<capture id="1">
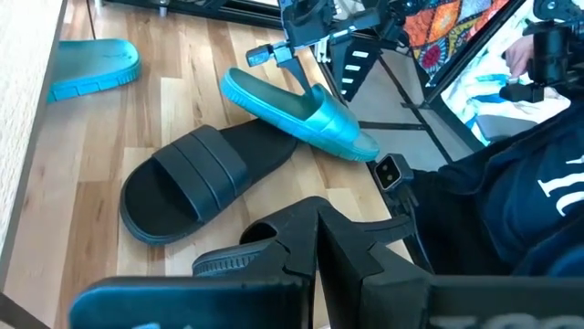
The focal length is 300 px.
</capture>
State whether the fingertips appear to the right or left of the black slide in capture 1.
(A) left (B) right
B
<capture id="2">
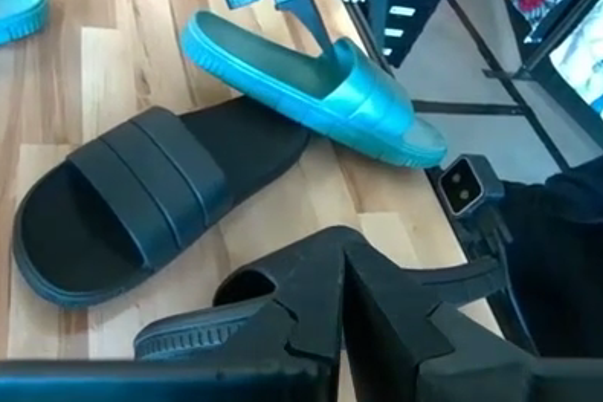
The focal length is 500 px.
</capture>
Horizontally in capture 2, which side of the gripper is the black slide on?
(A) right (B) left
B
